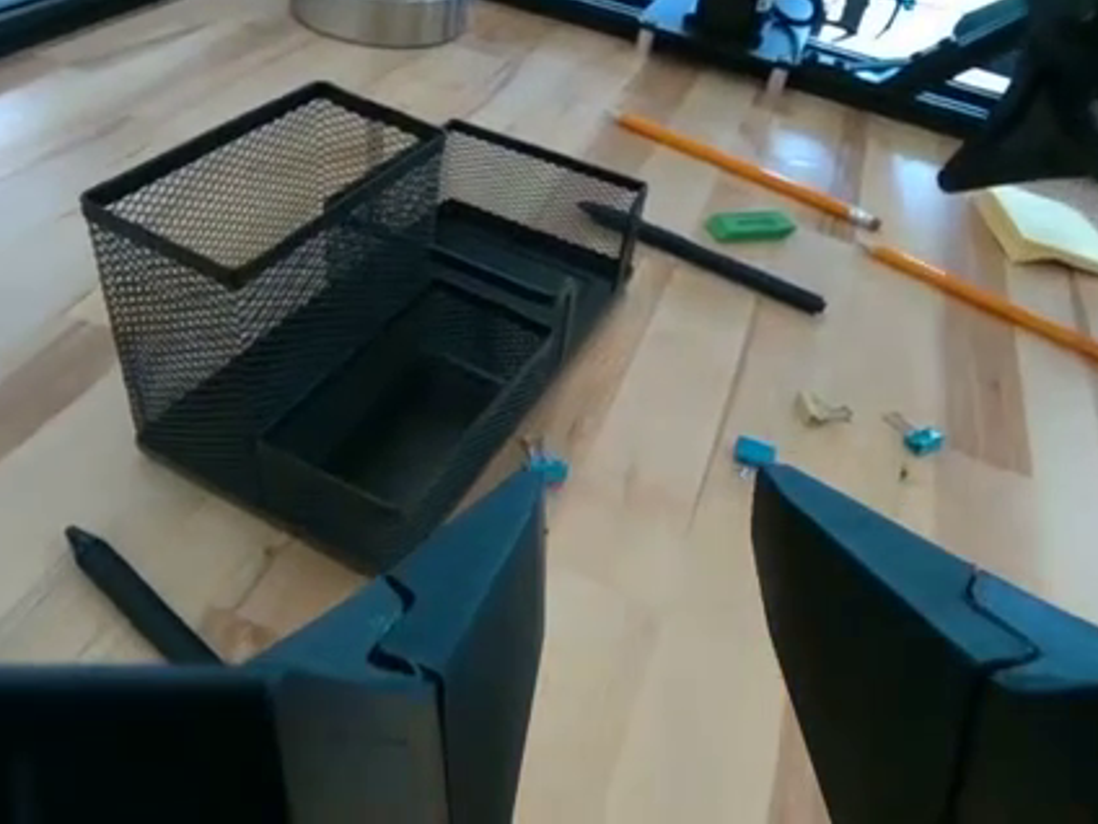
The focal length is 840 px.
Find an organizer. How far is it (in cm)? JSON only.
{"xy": [361, 275], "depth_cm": 27.6}
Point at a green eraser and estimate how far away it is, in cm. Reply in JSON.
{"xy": [736, 226], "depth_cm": 46.1}
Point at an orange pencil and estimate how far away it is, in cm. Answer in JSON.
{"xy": [633, 123], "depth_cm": 54.5}
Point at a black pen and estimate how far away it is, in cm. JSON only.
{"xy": [102, 566], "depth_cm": 24.4}
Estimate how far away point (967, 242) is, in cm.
50.8
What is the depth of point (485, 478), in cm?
30.2
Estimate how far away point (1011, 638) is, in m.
0.06
